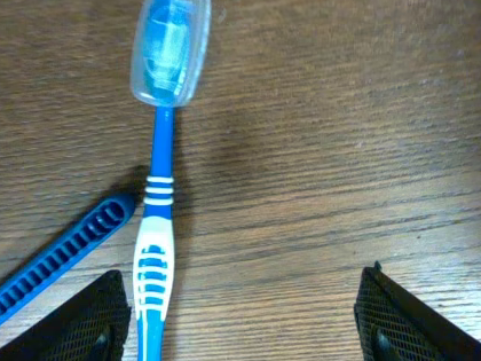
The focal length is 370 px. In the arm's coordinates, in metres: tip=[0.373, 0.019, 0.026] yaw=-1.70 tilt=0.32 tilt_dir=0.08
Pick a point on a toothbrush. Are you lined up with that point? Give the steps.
Toothbrush: pixel (156, 236)
Where the gripper would land: (248, 238)
Offset right in the picture ≈ -0.029 m
Offset up in the picture ≈ 0.005 m
Picture right, in the arm's axes = (cos(yaw), sin(yaw)) = (cos(-1.70), sin(-1.70)) = (-0.129, -0.992)
Picture up, in the arm's axes = (-sin(yaw), cos(yaw)) = (0.992, -0.129)
Move = offset right × picture right + offset up × picture up = -0.029 × (-0.129, -0.992) + 0.005 × (0.992, -0.129) = (0.009, 0.028) m
Goal = tip + move = (0.373, 0.019) + (0.009, 0.028) = (0.382, 0.047) m
Distance to move = √(0.009² + 0.028²) = 0.029 m
Lined up (within 0.02 m)? 0.029 ≥ 0.02, so no
